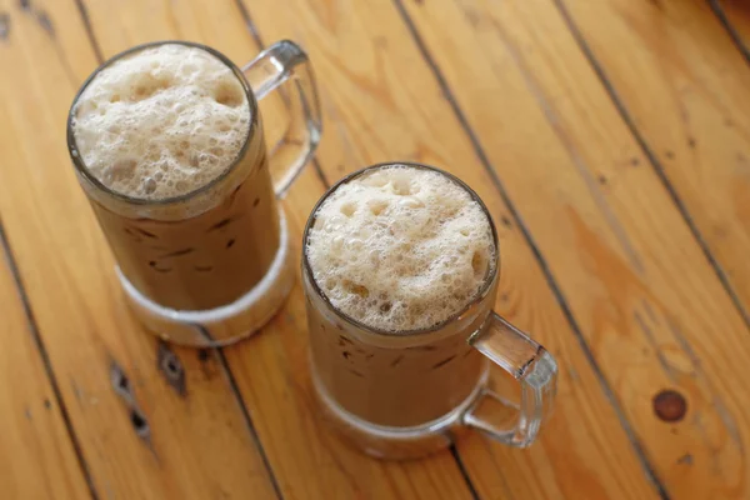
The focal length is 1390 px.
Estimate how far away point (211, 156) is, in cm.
57.3
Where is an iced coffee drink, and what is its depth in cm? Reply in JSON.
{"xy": [181, 185], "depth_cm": 56.9}
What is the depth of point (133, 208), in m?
0.567
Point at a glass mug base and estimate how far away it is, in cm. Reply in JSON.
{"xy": [398, 435], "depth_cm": 64.1}
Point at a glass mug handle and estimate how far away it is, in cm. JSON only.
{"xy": [299, 104], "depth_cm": 64.4}
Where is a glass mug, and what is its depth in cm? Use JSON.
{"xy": [215, 221], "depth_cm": 58.8}
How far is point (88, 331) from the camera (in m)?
0.681
